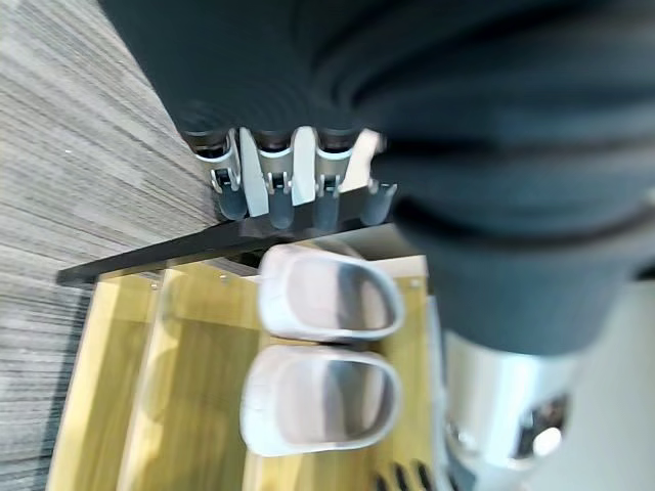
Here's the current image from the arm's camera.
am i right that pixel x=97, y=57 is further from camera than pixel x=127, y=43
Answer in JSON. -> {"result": true}
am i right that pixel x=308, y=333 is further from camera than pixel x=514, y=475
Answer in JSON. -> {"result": true}
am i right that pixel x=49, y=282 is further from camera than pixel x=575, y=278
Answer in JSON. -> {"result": true}
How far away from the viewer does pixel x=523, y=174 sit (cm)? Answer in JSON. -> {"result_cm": 4.9}
